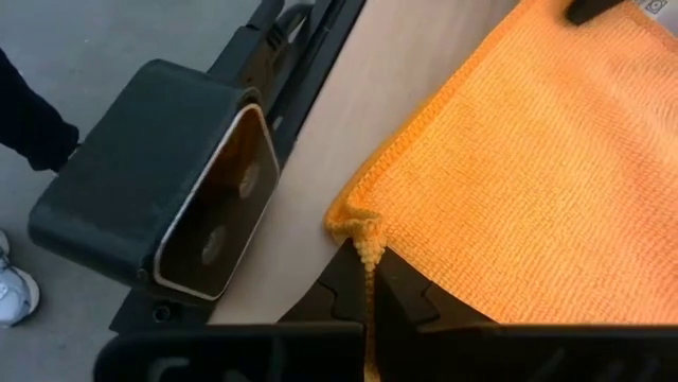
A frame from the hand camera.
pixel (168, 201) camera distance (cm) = 6.2
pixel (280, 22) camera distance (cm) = 10.5
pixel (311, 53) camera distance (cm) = 14.2
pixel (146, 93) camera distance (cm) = 6.9
